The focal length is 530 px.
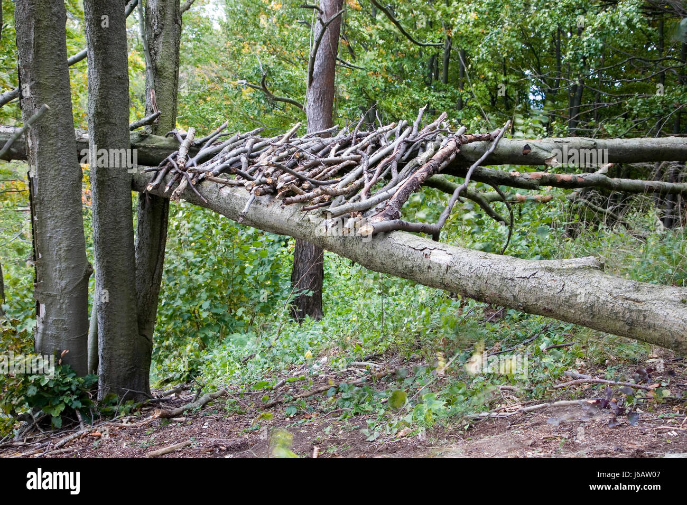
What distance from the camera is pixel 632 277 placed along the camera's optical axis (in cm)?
478

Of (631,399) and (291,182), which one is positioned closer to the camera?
(631,399)

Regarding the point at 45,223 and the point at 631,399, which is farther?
the point at 45,223

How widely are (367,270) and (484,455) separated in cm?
486

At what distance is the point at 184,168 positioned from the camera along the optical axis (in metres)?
4.71

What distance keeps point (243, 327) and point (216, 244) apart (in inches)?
52.4

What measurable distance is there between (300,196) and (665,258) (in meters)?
3.56

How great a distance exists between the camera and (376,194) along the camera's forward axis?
3.40 metres

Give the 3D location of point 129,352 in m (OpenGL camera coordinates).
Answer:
(-2.05, -0.95, -5.02)

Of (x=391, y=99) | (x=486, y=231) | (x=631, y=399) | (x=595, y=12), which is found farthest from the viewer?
(x=391, y=99)

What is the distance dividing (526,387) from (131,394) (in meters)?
3.61

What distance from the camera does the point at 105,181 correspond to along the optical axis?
4734mm

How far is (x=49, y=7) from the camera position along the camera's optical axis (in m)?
4.44

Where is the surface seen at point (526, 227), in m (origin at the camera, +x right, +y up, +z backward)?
(2.12, 0.28, -6.09)

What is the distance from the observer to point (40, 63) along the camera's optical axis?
4.45 metres

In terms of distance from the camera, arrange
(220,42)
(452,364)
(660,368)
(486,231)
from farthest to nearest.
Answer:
(220,42), (486,231), (452,364), (660,368)

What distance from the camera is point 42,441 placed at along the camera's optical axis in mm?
4254

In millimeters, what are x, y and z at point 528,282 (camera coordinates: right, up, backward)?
(865, -142, -2463)

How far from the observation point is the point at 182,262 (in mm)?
7969

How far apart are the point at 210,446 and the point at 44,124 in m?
3.04

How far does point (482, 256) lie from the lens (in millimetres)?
2701

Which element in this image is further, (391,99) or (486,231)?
(391,99)

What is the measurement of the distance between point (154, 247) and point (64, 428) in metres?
1.82
